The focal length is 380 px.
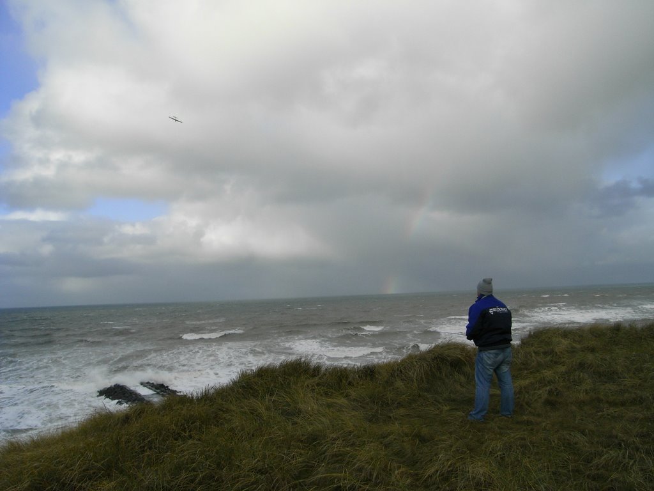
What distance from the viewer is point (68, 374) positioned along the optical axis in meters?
16.1

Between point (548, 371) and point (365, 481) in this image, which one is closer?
point (365, 481)

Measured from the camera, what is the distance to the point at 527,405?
561 centimetres

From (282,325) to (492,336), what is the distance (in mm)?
33163

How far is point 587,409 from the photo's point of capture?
17.2 ft

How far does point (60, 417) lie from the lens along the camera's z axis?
10258 millimetres

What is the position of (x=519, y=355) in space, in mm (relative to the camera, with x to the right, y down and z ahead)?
(4659, 2650, 9125)

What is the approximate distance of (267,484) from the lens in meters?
3.39

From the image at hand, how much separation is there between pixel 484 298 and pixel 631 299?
197 feet

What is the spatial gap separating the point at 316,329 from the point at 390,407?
26115 millimetres

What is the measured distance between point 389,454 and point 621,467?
2130 millimetres

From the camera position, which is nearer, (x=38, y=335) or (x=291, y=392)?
(x=291, y=392)

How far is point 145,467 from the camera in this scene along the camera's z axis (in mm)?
3783

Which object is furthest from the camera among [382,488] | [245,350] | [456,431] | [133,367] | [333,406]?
[245,350]

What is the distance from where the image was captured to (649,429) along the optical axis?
427 centimetres

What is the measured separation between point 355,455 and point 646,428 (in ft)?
11.2

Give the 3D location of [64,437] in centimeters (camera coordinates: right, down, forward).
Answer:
(-370, 270, 530)

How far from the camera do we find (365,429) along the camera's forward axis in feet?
15.0

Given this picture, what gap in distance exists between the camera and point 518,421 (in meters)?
5.00

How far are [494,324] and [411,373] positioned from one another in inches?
102

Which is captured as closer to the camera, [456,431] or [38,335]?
[456,431]

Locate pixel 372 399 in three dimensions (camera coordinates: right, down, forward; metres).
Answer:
(0.75, 2.54, 6.23)

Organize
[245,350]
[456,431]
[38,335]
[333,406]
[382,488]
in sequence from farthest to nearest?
[38,335], [245,350], [333,406], [456,431], [382,488]
